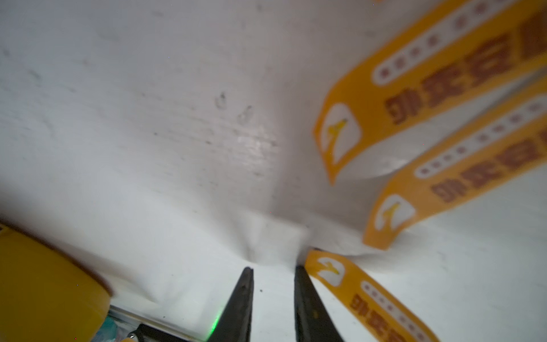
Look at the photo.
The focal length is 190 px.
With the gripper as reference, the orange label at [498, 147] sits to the right.
